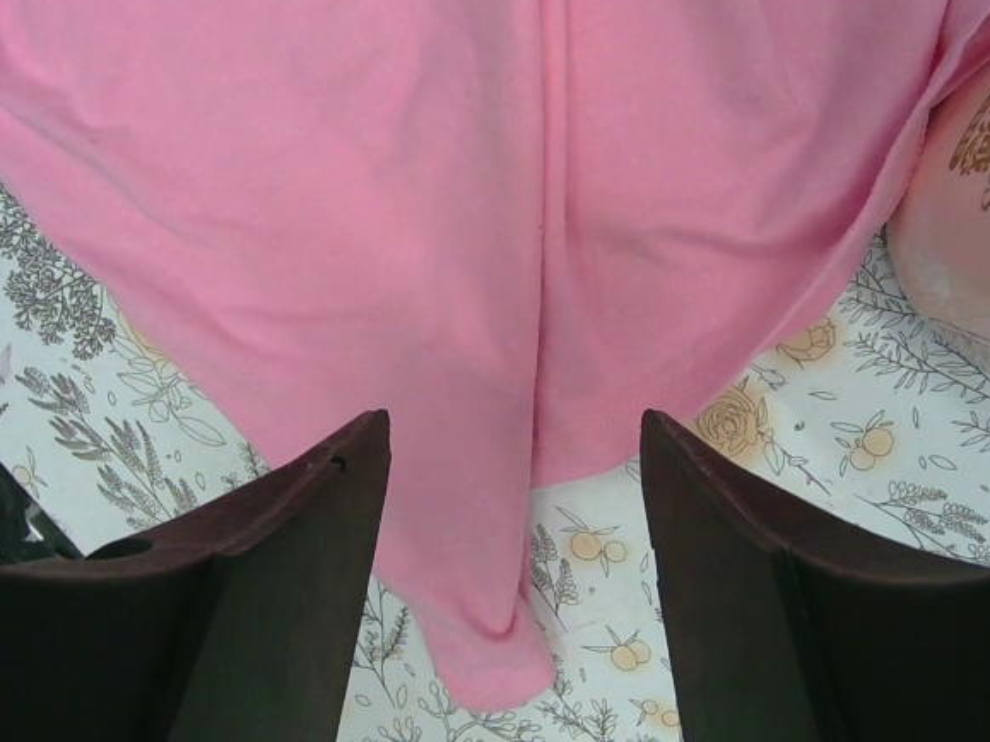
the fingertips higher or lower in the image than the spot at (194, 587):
Higher.
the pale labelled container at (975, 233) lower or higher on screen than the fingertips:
Higher.
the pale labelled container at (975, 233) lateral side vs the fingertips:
Right.
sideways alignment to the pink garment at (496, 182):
0.6cm left.
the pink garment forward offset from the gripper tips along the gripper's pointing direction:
9.1cm.
